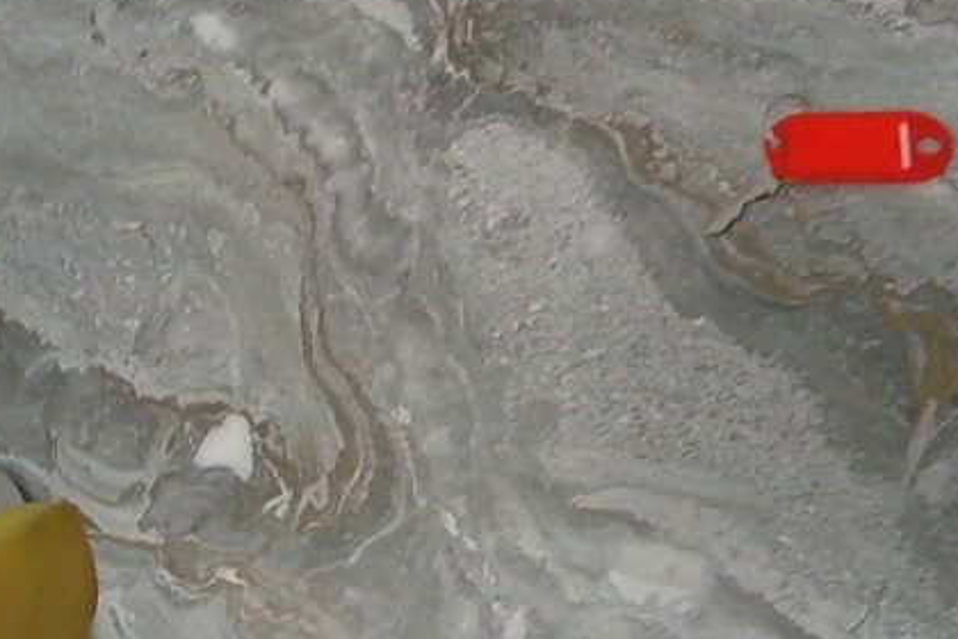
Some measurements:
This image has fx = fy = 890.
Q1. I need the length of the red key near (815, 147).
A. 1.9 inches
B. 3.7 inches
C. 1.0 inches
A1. A.

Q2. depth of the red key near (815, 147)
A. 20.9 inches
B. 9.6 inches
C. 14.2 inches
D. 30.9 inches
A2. B.

